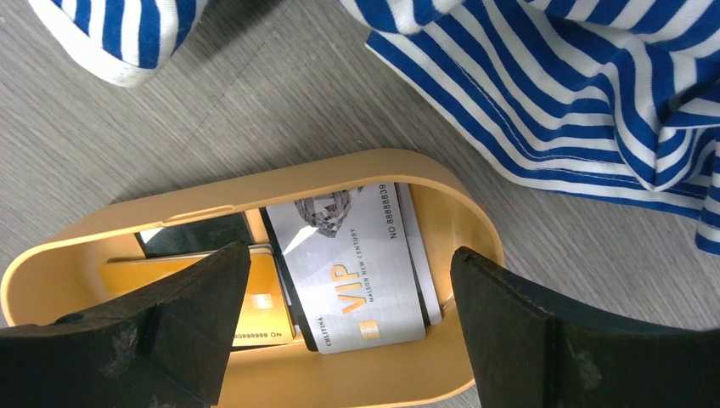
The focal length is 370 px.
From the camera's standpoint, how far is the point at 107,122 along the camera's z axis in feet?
0.499

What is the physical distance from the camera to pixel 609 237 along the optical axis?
16.4 centimetres

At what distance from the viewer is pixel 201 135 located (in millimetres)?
153

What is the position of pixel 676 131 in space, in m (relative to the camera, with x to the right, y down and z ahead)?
(0.102, -0.024, 0.115)

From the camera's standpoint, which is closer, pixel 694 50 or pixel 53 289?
pixel 694 50

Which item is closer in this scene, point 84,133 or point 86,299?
point 84,133

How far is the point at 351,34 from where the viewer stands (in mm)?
135

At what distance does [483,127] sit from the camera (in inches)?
5.36

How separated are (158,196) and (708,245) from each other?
20.8cm

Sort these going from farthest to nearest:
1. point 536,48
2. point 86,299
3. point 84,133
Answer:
1. point 86,299
2. point 84,133
3. point 536,48

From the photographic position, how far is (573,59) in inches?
4.12

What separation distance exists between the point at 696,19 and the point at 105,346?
13.2 cm

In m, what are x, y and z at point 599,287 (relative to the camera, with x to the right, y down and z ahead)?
(0.118, 0.038, 0.175)

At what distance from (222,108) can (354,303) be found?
0.338 ft

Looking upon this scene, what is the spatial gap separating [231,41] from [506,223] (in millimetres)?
136

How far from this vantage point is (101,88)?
0.480 ft

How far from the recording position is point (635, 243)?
16.5cm
